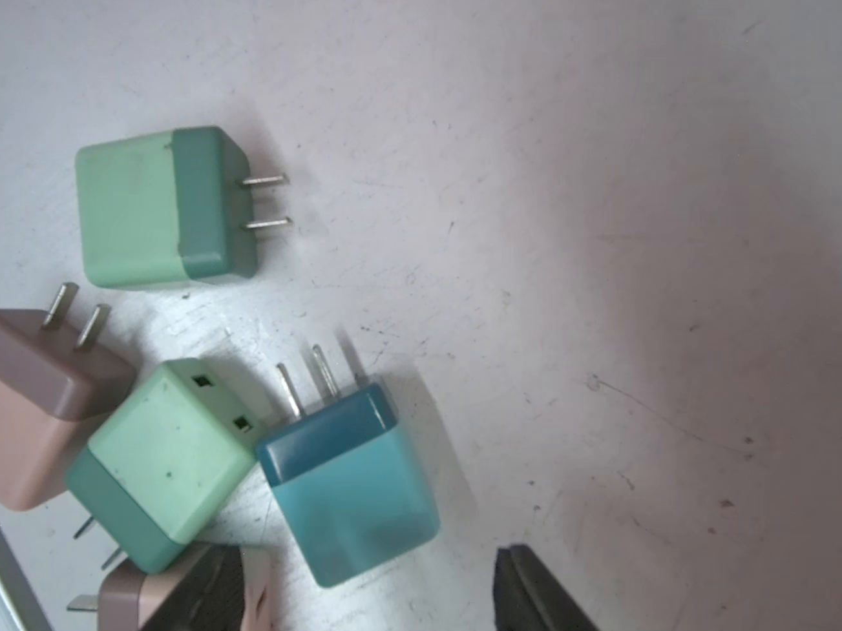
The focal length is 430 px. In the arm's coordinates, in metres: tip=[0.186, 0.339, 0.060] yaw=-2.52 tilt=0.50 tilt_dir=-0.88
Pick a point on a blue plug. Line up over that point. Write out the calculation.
Blue plug: pixel (339, 463)
Going straight down, the gripper lands at: (384, 521)
Gap right in the image ≈ -0.013 m
Gap up in the image ≈ 0.016 m
Image right, in the arm's axes = (cos(yaw), sin(yaw)) = (cos(-2.52), sin(-2.52)) = (-0.813, -0.582)
Image up, in the arm's axes = (-sin(yaw), cos(yaw)) = (0.582, -0.813)
Move = gap right × image right + gap up × image up = -0.013 × (-0.813, -0.582) + 0.016 × (0.582, -0.813) = (0.020, -0.005) m
New position = tip + move = (0.186, 0.339) + (0.020, -0.005) = (0.206, 0.334) m
Length of the move = √(0.020² + (-0.005)²) = 0.021 m
Lined up already (within 0.02 m)? 0.021 ≥ 0.02, so no
